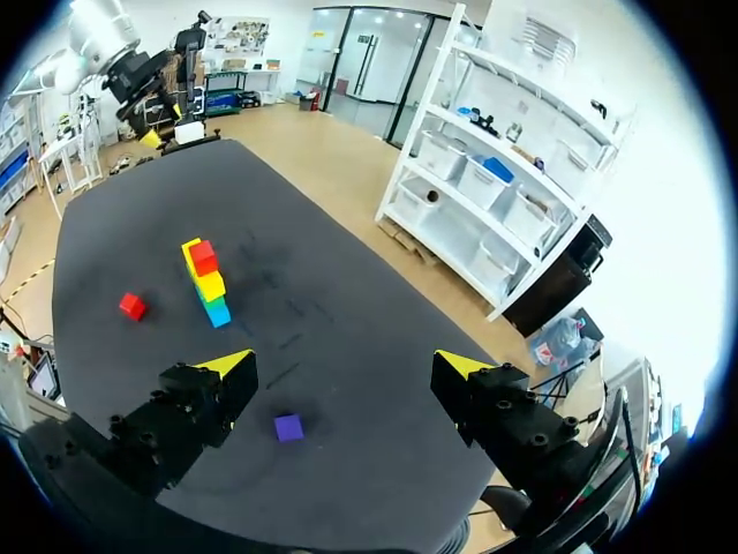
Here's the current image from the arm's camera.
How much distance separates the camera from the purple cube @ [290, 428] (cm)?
The depth is 23.2 centimetres.
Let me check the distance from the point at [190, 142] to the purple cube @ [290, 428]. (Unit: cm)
I'd say 252.8 centimetres.
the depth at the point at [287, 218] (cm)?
Close to 51.2 centimetres.
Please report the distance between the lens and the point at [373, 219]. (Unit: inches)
About 73.2 inches.
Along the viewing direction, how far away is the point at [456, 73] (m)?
Estimated at 1.227 metres.
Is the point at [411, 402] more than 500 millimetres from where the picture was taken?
No.
